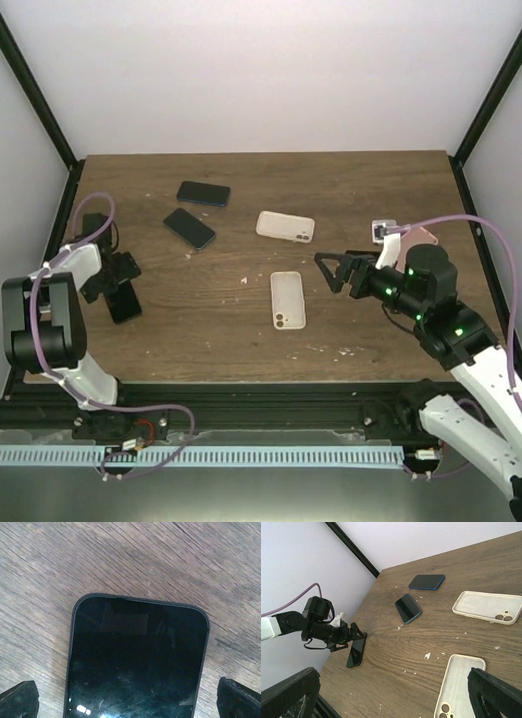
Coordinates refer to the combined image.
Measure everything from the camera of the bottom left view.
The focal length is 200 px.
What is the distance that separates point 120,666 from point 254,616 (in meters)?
0.08

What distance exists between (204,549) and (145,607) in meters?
0.04

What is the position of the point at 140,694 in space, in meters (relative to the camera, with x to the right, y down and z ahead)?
(0.005, 0.040, 0.107)

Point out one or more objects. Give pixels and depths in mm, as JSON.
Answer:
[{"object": "black phone", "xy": [134, 668], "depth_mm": 105}]

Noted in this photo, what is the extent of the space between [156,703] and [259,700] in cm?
5.3

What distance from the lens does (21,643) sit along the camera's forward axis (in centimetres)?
11.0

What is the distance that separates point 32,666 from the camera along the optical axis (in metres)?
0.11

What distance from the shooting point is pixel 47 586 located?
105 mm

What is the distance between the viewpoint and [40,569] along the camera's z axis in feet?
0.34

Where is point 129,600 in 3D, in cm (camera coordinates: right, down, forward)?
(-0.1, -1.0, 9.9)

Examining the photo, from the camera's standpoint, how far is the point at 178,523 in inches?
3.99

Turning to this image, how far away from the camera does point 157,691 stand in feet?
0.35

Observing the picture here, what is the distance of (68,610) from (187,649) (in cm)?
6.7

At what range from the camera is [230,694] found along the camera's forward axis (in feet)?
0.27

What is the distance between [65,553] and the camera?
103 millimetres
